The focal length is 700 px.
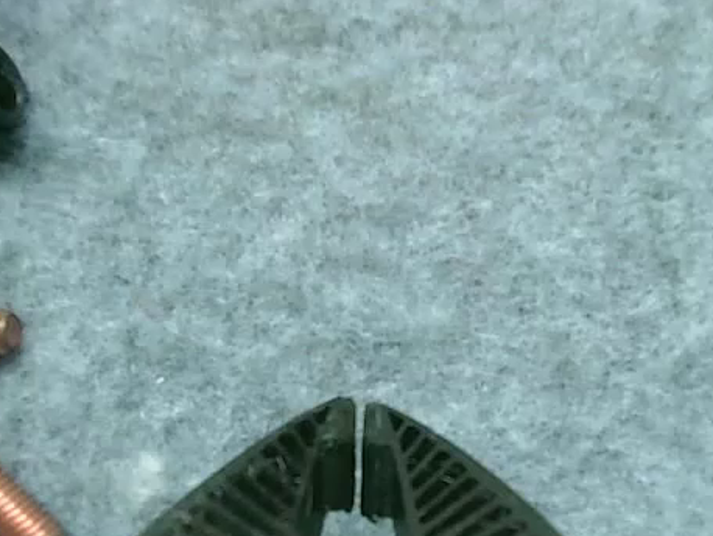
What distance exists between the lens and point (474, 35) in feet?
0.493

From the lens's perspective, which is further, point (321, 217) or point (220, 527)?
point (321, 217)

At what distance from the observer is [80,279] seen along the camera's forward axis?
0.493ft

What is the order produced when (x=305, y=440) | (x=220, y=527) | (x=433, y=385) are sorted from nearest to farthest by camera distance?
(x=220, y=527) → (x=305, y=440) → (x=433, y=385)

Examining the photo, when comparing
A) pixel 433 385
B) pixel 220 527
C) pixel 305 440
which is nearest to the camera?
pixel 220 527

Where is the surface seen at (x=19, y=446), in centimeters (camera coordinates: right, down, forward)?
(-6.7, 3.6, 14.5)

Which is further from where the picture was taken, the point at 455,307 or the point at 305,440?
the point at 455,307

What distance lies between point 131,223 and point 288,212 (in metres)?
0.033

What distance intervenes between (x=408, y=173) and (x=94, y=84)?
7.1cm

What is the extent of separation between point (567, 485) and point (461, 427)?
2.3cm

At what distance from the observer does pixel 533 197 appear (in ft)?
0.468

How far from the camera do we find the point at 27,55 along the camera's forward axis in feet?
0.528

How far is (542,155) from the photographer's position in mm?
144

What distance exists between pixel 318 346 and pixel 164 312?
0.033m

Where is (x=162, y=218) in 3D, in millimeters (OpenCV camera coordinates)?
(-40, -10, 150)

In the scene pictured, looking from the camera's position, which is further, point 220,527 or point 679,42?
point 679,42

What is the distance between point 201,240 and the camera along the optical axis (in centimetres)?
14.9

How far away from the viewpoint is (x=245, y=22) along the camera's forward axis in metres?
0.156

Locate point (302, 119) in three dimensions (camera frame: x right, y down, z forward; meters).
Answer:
(-0.011, -0.031, 0.151)

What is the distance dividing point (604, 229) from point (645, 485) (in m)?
0.050

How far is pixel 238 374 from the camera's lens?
0.143 m

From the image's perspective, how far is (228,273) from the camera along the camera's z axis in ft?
0.481
